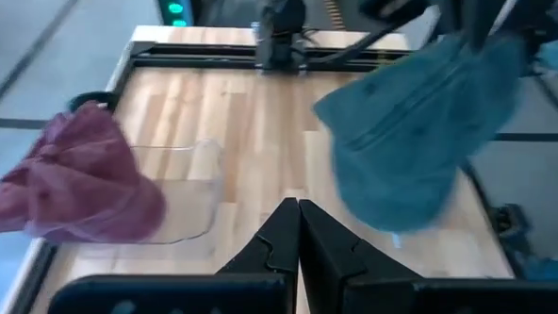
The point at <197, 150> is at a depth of 62.1 centimeters.
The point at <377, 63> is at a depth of 80.7 centimeters.
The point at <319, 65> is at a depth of 78.8 centimeters.
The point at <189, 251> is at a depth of 49.5 centimeters.
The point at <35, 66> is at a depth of 213.7 centimeters.
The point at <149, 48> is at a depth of 84.0 centimeters.
